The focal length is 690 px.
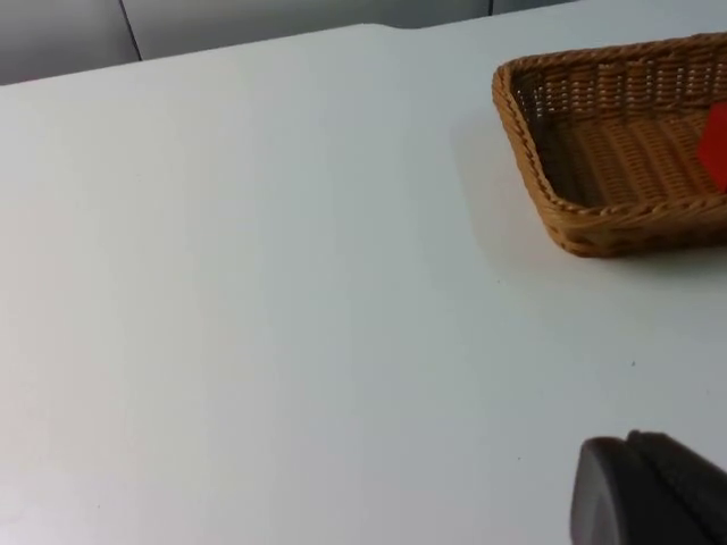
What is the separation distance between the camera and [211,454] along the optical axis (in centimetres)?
43.2

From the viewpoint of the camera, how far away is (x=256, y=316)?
503 millimetres

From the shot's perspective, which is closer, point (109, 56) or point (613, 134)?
point (613, 134)

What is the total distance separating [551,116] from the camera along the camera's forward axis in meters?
0.61

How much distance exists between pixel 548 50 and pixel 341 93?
21.6 cm

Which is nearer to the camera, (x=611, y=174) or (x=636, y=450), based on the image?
(x=636, y=450)

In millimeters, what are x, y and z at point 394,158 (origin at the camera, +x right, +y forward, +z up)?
(24, 614, 112)

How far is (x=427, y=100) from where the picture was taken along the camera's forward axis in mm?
670

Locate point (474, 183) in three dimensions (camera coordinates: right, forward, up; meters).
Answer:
(0.089, 0.584, 0.085)

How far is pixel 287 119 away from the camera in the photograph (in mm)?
666

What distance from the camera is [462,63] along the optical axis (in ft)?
2.33

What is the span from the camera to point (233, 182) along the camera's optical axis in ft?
2.00

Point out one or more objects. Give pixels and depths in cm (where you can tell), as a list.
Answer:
- cube [716,143]
- basket [518,126]: 53.2 cm

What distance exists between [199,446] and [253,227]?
19.8cm

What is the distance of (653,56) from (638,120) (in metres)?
0.05

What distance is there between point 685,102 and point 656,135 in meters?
0.05

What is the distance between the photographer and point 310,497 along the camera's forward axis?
40.9 centimetres

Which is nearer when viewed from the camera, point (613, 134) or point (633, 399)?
point (633, 399)
